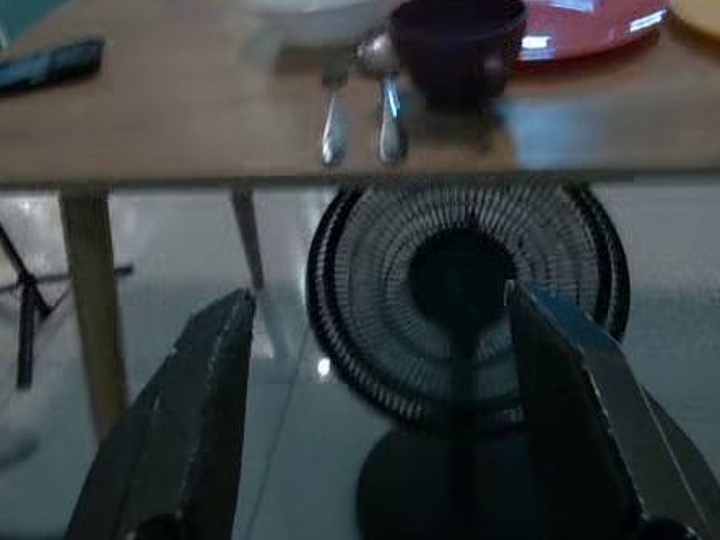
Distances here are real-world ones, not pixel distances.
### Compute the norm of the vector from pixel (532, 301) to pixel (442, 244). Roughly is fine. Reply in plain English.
The segment joining pixel (532, 301) and pixel (442, 244) has a length of 62 centimeters.

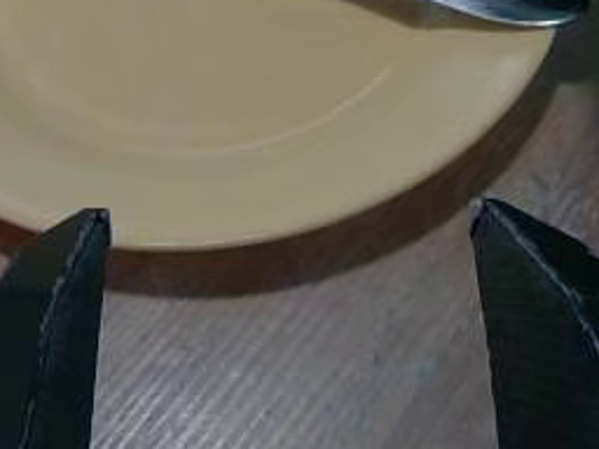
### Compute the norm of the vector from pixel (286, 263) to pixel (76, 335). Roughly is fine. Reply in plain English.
The segment joining pixel (286, 263) and pixel (76, 335) has a length of 17 centimeters.

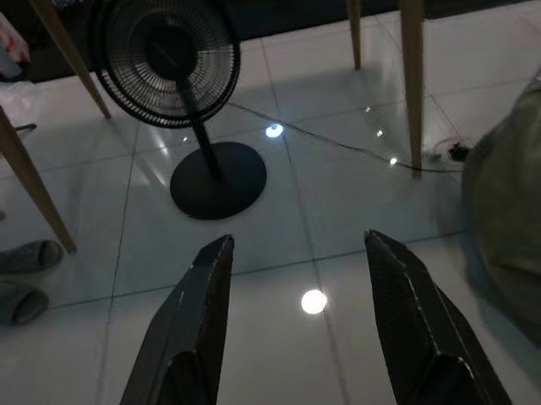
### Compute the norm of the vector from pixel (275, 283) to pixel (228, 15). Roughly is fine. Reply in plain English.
The segment joining pixel (275, 283) and pixel (228, 15) has a length of 64 centimeters.

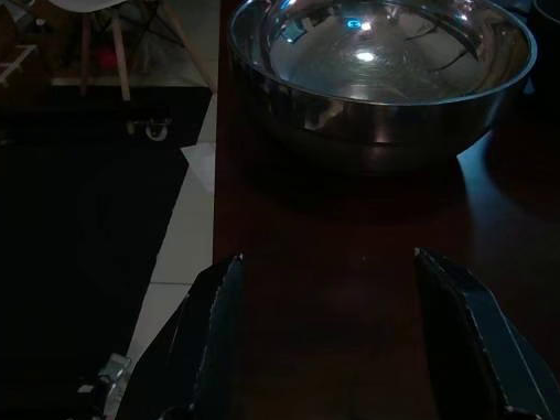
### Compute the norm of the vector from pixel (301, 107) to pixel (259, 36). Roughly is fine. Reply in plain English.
The segment joining pixel (301, 107) and pixel (259, 36) has a length of 10 centimeters.

